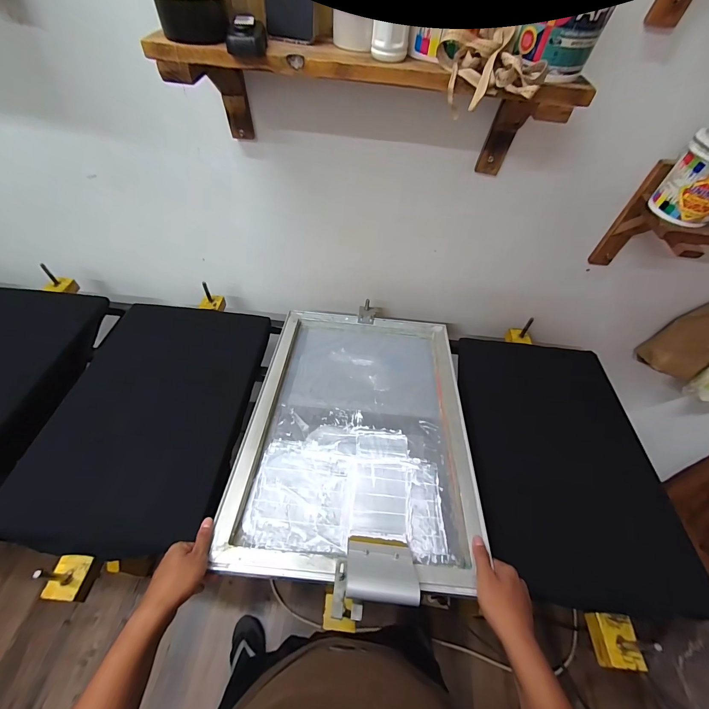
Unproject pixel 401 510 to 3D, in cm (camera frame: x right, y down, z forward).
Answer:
(8.6, 28.8, 61.2)

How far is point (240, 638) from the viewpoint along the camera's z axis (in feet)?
3.718

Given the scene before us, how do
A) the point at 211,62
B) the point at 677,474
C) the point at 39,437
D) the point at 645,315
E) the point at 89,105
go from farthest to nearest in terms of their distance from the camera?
the point at 677,474
the point at 645,315
the point at 89,105
the point at 39,437
the point at 211,62

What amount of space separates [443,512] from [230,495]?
1.276ft

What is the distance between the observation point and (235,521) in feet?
1.859

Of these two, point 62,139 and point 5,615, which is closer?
point 62,139

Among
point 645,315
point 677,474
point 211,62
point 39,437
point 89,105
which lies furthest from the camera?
point 677,474

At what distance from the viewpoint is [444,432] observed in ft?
2.426

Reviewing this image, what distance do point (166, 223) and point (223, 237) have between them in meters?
0.190

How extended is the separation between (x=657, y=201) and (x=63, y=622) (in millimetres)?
2071

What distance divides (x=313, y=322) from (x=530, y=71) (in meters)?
0.692

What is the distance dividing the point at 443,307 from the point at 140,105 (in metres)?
1.052

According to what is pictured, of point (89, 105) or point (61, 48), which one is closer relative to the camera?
point (61, 48)

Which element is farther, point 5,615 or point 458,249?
point 5,615

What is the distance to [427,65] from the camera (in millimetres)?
477

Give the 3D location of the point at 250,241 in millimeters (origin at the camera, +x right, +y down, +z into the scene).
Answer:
(-359, -390, 1140)

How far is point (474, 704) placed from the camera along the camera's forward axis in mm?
1114

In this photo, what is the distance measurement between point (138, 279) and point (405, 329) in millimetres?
995

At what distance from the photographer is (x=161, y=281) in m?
1.218

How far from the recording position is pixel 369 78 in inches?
19.10

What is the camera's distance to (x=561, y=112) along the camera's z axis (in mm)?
488

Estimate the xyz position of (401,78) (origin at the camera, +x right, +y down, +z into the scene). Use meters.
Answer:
(0.069, -0.407, 0.488)

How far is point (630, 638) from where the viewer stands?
57.2 cm
